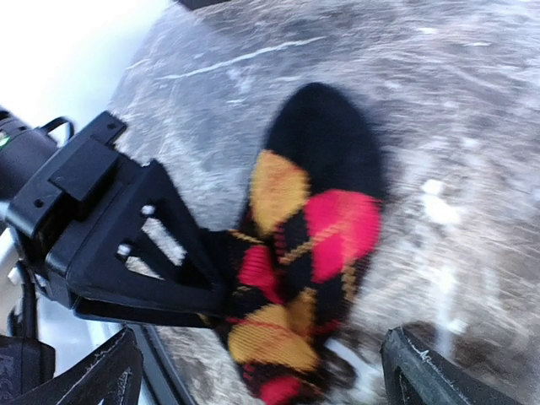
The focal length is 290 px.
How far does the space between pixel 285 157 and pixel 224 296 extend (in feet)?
0.233

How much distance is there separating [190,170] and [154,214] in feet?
0.332

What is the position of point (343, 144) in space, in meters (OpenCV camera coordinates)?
(0.036, -0.025, 0.121)

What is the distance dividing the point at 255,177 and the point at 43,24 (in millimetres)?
669

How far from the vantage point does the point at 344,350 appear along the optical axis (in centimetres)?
10.7

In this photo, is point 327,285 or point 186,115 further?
point 186,115

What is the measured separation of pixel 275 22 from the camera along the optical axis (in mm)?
208

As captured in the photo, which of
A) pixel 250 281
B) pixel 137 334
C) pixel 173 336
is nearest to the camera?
pixel 250 281

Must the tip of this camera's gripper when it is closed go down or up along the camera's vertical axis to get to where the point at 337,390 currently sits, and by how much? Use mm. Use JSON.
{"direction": "down", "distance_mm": 28}

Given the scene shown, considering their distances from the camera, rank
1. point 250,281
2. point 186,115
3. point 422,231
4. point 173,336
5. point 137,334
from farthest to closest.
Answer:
point 186,115 → point 137,334 → point 173,336 → point 250,281 → point 422,231

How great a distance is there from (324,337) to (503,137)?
113mm

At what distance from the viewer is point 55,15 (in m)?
0.430

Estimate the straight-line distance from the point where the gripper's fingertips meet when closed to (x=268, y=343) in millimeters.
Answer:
7

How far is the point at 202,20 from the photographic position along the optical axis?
0.322m

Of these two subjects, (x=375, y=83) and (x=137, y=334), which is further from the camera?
(x=137, y=334)

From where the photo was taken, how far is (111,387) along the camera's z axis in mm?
74

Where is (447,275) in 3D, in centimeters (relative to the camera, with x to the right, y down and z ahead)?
(6.9, 2.7, 9.0)

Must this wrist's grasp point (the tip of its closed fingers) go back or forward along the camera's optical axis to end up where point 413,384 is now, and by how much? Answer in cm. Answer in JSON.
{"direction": "back", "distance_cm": 2.1}

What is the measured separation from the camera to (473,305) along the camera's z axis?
0.261ft

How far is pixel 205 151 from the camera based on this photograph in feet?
0.709

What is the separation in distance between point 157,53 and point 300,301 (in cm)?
45.0

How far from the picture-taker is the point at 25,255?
3.48 inches

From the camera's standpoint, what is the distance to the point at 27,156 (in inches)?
3.81

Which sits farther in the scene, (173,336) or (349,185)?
(173,336)

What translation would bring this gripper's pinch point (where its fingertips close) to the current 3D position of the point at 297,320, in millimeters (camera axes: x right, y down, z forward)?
(15, -1, 24)

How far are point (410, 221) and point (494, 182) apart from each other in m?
0.038

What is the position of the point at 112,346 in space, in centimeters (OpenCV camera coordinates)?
(-4.8, 4.6, 7.7)
